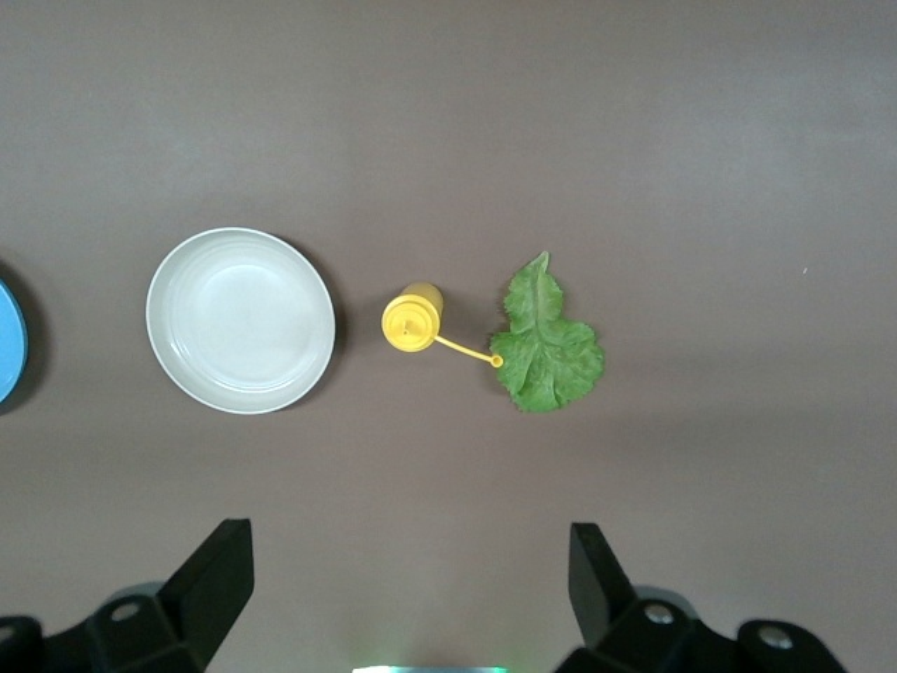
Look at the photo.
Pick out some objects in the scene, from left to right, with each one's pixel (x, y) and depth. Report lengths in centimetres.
blue plate: [13, 330], 57.3 cm
white plate: [238, 320], 58.3 cm
yellow plastic cup: [411, 321], 42.7 cm
green leaf: [552, 361], 57.8 cm

